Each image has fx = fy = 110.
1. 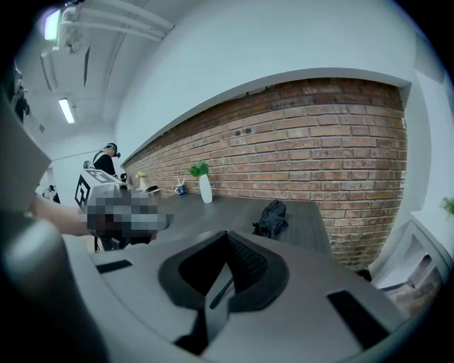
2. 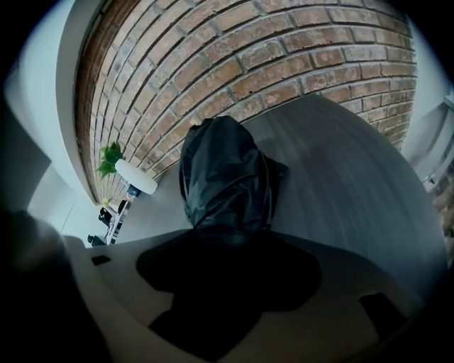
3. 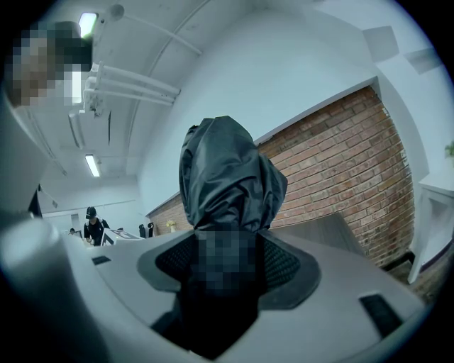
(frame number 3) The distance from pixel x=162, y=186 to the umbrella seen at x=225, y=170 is 82 inches.
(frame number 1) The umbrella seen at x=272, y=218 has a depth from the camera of 14 inches.
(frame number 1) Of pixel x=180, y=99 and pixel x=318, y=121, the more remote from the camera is pixel x=180, y=99.
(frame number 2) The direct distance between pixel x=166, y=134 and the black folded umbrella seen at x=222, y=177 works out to 16 inches.
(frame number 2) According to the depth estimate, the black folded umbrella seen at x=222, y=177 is 3 inches from the camera.
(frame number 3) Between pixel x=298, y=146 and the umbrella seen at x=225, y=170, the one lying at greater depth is pixel x=298, y=146.
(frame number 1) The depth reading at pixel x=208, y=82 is 21 inches.
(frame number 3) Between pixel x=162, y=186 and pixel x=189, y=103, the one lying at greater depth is pixel x=162, y=186.
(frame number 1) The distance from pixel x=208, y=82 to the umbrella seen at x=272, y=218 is 32 inches.
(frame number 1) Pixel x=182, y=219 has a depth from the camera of 23 inches.
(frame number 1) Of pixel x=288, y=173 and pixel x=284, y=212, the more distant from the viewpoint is pixel x=288, y=173.
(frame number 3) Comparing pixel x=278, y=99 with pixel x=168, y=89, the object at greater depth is pixel x=168, y=89.
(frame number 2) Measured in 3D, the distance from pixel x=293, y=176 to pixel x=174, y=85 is 15 inches.
